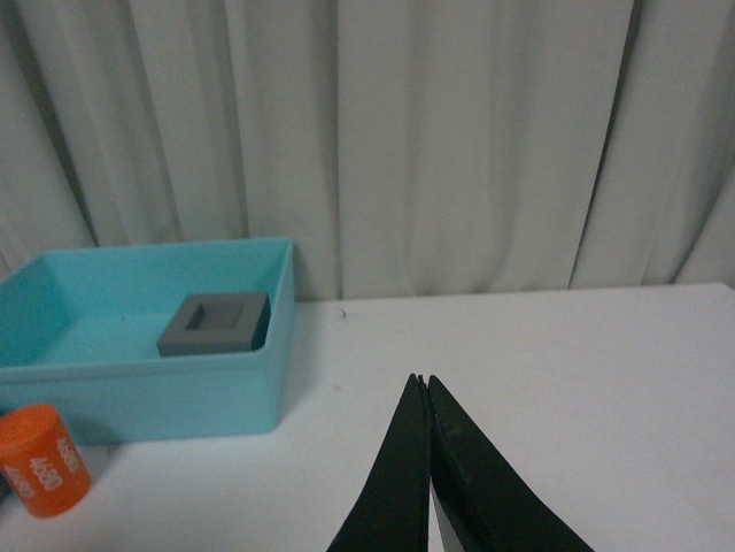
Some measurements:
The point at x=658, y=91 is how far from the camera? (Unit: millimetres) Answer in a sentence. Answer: The point at x=658, y=91 sits 488 millimetres from the camera.
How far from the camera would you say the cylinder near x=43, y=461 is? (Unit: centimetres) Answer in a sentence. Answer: From the viewpoint of this photo, the cylinder near x=43, y=461 is 34.1 centimetres away.
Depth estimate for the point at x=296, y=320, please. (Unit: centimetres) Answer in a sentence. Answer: The range from the camera to the point at x=296, y=320 is 59.6 centimetres.
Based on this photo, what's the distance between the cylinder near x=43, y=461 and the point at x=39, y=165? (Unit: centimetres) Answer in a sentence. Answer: From the cylinder near x=43, y=461 to the point at x=39, y=165 it is 34.9 centimetres.
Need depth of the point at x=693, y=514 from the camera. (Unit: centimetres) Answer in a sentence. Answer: The z-distance from the camera to the point at x=693, y=514 is 35.8 centimetres.
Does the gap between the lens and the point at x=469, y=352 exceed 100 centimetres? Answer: No
